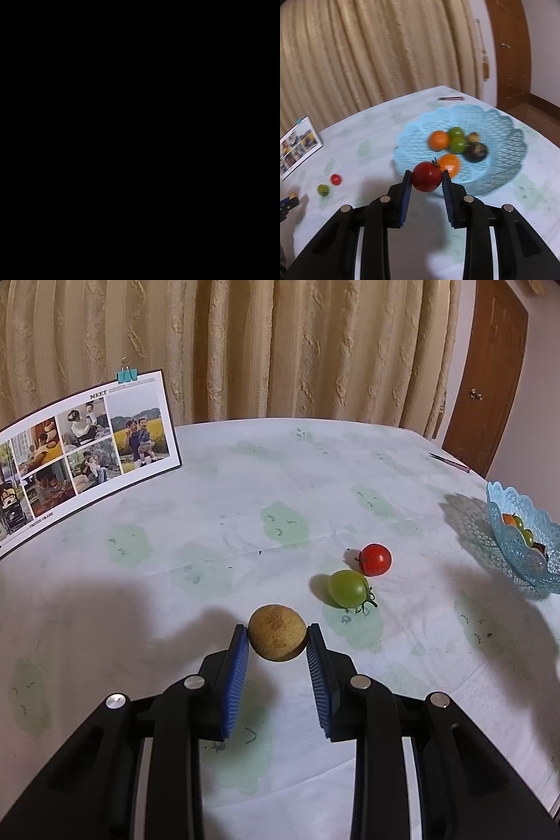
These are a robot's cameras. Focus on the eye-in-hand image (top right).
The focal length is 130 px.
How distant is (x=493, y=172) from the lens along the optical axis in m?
0.18

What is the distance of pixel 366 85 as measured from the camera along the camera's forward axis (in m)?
0.74

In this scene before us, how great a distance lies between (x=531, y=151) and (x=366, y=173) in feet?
1.13

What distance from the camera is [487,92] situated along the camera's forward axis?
1.29 m

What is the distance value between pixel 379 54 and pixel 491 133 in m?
0.79

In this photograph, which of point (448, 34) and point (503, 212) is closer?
point (503, 212)

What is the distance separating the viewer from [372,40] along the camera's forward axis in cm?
60.1

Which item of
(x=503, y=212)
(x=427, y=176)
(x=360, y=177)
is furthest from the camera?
(x=360, y=177)

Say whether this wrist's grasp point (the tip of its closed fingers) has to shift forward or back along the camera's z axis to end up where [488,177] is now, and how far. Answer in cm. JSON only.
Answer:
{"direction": "forward", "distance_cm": 4.8}

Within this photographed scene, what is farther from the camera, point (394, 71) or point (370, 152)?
point (394, 71)

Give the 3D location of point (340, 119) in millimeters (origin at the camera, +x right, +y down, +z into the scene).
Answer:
(-603, -150, 861)

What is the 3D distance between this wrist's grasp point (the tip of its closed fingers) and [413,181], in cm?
1.7

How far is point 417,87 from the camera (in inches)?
34.40

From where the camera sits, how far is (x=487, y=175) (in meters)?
0.18

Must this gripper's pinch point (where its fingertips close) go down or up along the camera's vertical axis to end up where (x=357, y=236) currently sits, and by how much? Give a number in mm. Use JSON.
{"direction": "down", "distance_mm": 21}

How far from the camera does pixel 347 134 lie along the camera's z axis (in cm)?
43.6

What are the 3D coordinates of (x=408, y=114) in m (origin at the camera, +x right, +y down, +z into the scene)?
(-0.037, -0.083, 0.427)

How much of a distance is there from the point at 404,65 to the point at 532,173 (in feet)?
3.09

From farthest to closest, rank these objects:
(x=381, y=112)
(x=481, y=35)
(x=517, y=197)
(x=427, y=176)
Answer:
(x=481, y=35), (x=381, y=112), (x=517, y=197), (x=427, y=176)

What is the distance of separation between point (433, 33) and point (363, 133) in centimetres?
87.6

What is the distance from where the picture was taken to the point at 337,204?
0.20 metres

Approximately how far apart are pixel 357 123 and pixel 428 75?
2.345 ft

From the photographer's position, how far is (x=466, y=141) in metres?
0.24

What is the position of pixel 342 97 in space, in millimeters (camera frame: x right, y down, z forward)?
(-529, -288, 754)

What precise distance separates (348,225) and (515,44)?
83.35 inches

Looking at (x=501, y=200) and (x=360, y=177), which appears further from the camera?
(x=360, y=177)

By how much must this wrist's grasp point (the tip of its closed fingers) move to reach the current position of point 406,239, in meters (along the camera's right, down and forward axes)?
(-0.026, 0.096, 0.012)
